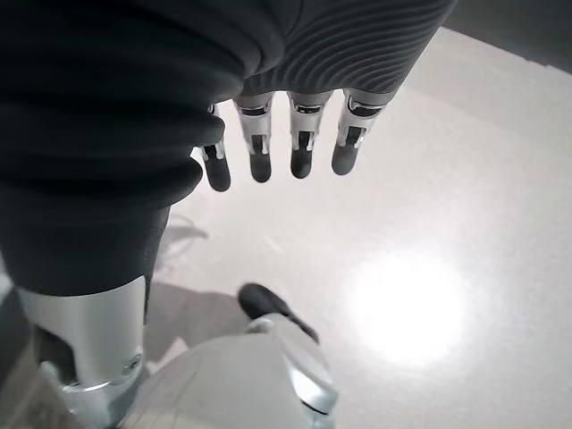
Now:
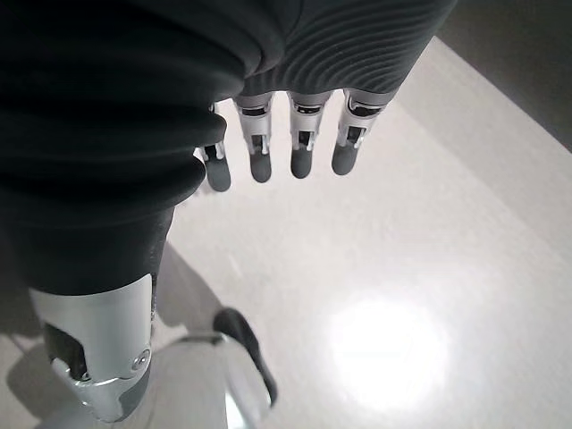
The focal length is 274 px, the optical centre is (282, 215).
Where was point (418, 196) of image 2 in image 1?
[390, 117]
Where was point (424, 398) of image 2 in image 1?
[463, 290]
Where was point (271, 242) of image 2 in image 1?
[276, 207]
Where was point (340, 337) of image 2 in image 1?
[368, 266]
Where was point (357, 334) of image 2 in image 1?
[382, 257]
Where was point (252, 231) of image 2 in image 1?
[255, 204]
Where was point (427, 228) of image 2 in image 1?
[408, 142]
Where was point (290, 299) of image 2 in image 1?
[312, 250]
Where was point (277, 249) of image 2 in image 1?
[284, 211]
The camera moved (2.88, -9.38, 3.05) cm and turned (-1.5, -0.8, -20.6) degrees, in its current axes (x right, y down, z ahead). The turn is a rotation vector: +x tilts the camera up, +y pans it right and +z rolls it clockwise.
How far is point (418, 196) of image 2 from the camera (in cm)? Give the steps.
In image 1: (390, 117)
Lens distortion: small
With the camera's turn undone = (390, 117) rotated by (1.5, 0.8, 20.6) degrees = (425, 154)
Parallax in y = 154 - 196 = -42 px
Pixels from centre = 154 - 215 = -61 px
Depth = (focal length · move down - pixels from centre · move ahead) / parallax = (274 · (-9.38) - (-61) · 3.05) / (-42) = (-2570.12 - (-186.05)) / (-42) = -2384.07 / (-42) = 56.8 cm
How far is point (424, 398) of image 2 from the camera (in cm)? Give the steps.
In image 1: (463, 290)
Lens distortion: small
With the camera's turn undone = (463, 290) rotated by (1.5, 0.8, 20.6) degrees = (430, 342)
Parallax in y = 342 - 398 = -56 px
Pixels from centre = 342 - 215 = 127 px
Depth = (focal length · move down - pixels from centre · move ahead) / parallax = (274 · (-9.38) - 127 · 3.05) / (-56) = (-2570.12 - 387.35) / (-56) = -2957.47 / (-56) = 52.8 cm
